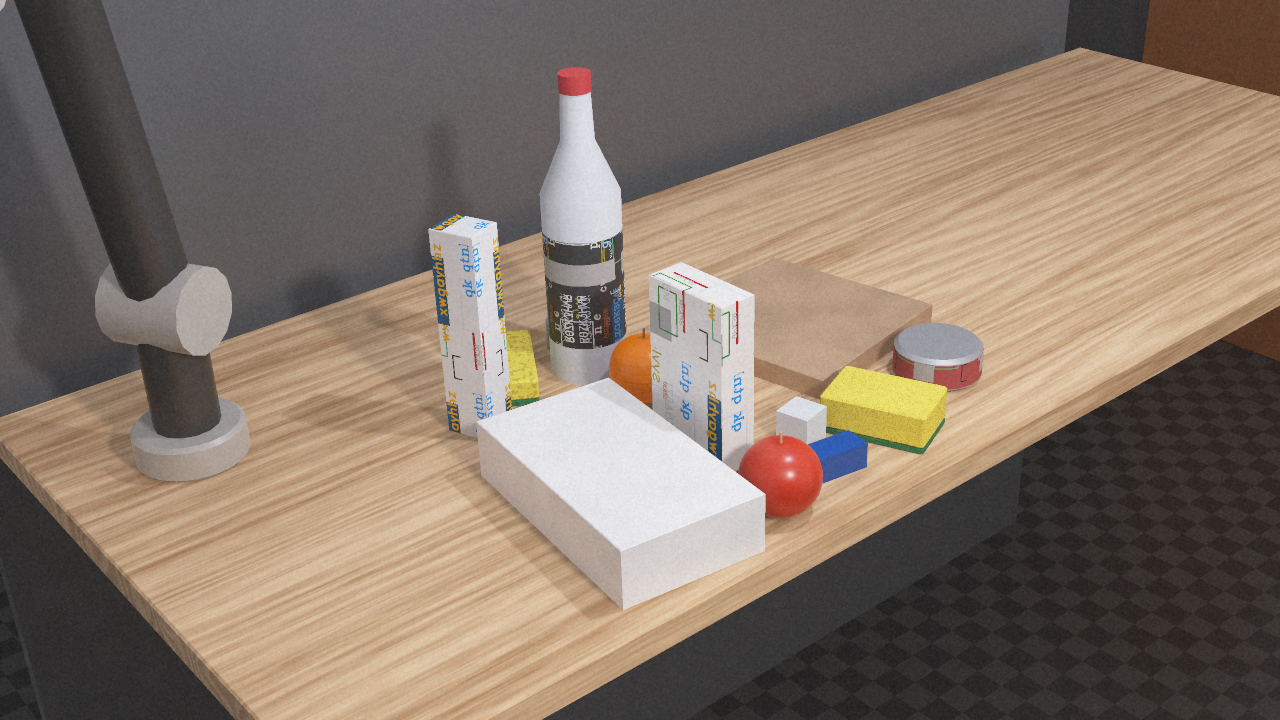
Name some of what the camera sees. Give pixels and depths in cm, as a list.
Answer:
- can (939, 355): 144.0 cm

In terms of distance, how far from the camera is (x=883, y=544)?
259.6 centimetres

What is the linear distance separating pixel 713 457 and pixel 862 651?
1384mm

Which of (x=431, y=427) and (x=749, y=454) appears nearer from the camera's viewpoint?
(x=749, y=454)

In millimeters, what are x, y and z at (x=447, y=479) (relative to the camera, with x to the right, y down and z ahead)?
(-169, 105, 1340)

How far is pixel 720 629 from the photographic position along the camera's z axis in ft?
7.817

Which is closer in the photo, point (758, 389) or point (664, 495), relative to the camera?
point (664, 495)

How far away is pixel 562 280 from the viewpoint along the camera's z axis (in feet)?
4.705

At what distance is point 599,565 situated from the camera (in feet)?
3.874

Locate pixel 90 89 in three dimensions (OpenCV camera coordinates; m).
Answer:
(-0.418, -0.206, 1.164)

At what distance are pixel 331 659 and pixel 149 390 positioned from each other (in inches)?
13.68

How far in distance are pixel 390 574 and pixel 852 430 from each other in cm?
43.3

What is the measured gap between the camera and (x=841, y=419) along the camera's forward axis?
4.508 ft

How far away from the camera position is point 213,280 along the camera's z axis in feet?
4.295

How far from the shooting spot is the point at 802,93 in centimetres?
207.8

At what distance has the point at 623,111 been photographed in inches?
74.12

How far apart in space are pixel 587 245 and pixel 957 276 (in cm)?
47.4

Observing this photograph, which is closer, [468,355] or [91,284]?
[468,355]
